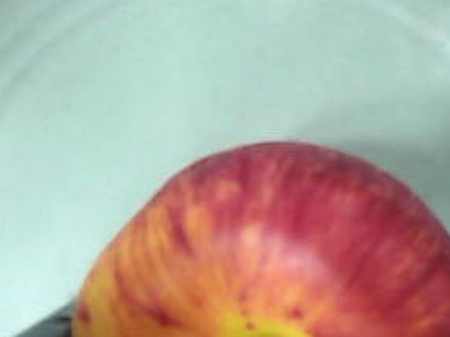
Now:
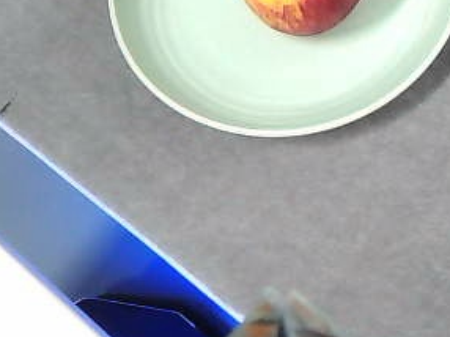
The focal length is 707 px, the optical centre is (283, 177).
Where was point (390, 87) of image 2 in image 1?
out of view
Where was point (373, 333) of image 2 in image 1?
out of view
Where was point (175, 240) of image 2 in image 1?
out of view
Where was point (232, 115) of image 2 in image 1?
out of view
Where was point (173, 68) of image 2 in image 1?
out of view
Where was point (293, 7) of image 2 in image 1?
out of view
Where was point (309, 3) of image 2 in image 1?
out of view
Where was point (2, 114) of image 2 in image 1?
out of view
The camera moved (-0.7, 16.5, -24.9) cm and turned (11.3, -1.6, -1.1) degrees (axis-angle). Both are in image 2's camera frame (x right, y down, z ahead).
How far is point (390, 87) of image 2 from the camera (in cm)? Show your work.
In image 1: out of view, so can't triangulate
Estimated depth ≈ 37.0 cm
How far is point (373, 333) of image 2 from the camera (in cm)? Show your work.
In image 1: out of view, so can't triangulate
Estimated depth ≈ 35.2 cm
